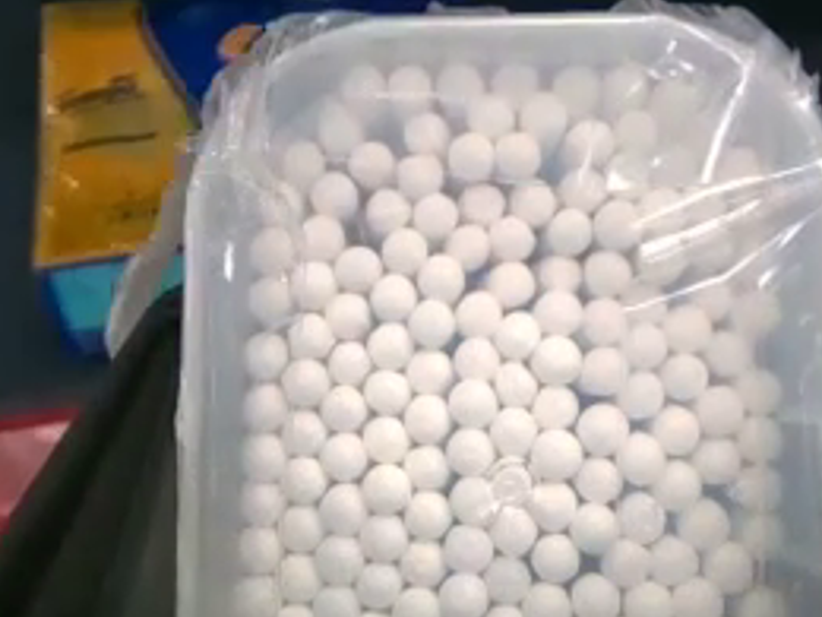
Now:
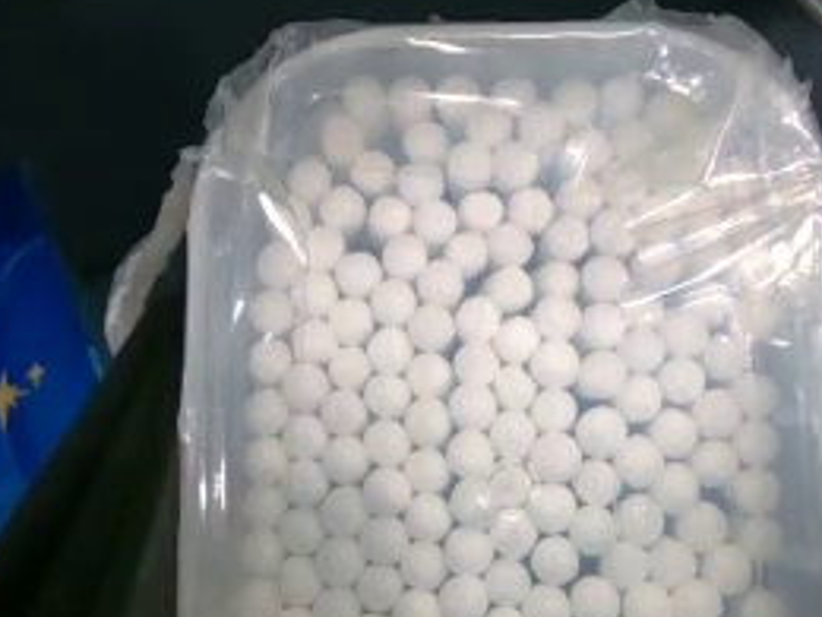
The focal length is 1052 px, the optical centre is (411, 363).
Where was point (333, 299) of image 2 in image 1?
moved
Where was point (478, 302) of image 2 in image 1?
moved
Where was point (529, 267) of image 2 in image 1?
moved
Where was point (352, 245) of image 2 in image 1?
moved
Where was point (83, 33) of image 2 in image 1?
out of view
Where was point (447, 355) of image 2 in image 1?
moved
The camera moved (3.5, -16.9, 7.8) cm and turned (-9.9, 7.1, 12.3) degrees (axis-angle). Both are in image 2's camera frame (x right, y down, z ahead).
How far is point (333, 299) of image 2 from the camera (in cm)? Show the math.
Match in image 1: it moved, so can't triangulate
Depth by eye ≈ 11.3 cm
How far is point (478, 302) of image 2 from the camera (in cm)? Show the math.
Match in image 1: it moved, so can't triangulate
Depth by eye ≈ 11.4 cm
